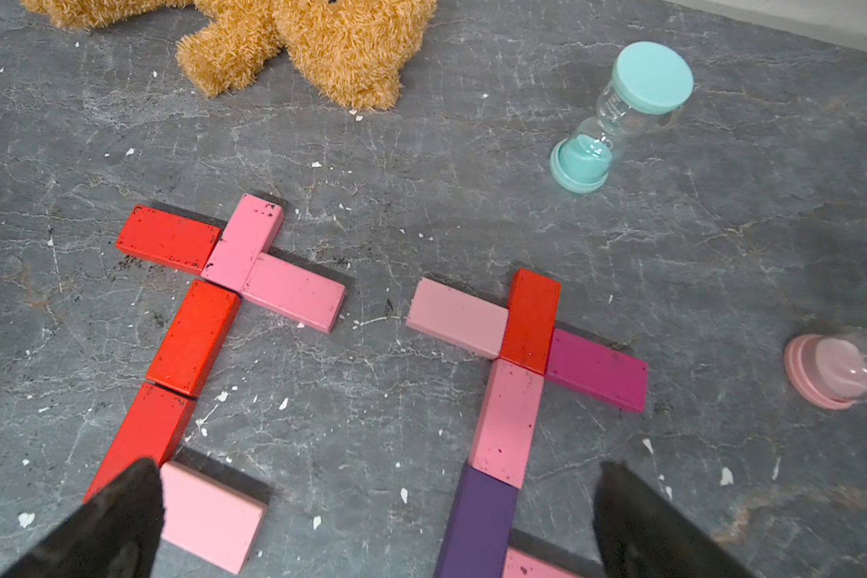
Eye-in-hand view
Expressed in the hand's own frame, the displacement to the light pink block at x=214, y=519 is 4 inches to the left, 5 inches down and 3 inches forward.
Straight-line range from the fingertips to the purple block at x=466, y=573: 7 inches.
